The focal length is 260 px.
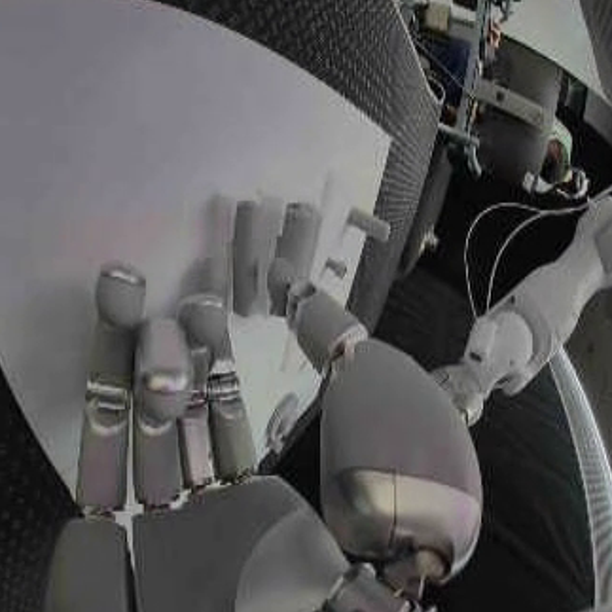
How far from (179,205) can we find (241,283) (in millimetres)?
51

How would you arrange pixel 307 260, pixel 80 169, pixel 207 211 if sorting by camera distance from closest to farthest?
pixel 80 169, pixel 207 211, pixel 307 260

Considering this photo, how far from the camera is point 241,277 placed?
0.456 ft

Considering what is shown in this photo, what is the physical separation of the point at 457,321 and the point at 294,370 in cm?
223.3

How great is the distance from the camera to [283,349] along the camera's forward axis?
0.257 meters

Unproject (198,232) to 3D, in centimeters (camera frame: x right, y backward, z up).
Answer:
(-5.3, -11.6, 3.0)

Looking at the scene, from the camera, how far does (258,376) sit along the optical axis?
0.233 metres

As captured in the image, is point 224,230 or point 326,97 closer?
point 224,230

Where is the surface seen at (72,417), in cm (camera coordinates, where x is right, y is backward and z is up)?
(-11.0, -8.2, -4.2)

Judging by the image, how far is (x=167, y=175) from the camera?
0.092 metres

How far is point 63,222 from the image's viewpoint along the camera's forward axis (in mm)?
60

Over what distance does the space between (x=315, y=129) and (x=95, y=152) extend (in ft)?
0.463

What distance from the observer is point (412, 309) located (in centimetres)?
194.7

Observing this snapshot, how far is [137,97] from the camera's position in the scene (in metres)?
0.068

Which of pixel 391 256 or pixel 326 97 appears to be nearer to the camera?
pixel 326 97

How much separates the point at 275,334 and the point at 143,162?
168 mm

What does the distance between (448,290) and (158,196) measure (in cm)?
274.3

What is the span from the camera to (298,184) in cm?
17.3

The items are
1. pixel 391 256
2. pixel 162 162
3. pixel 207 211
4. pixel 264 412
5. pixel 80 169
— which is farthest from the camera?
pixel 391 256

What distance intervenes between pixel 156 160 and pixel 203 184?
2.7cm

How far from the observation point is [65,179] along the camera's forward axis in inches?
2.22

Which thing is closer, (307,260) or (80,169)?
(80,169)

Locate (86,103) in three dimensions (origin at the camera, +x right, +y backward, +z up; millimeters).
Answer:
(-69, -54, 57)
